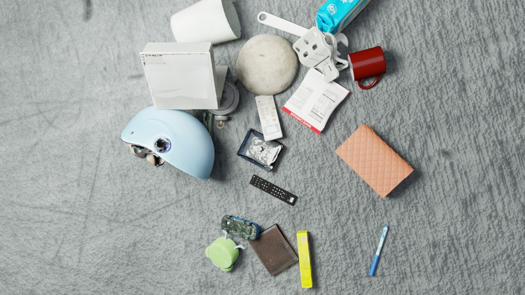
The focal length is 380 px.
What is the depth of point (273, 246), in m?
1.043
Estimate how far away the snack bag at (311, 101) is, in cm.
103.4
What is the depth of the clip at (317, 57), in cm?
99.7
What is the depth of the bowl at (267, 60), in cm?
103.8
